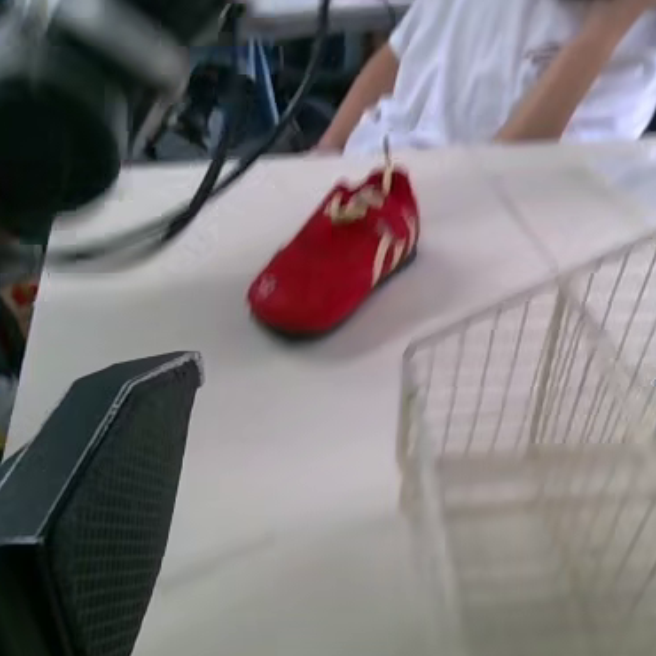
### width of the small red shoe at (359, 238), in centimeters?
My estimate is 6.5 cm.

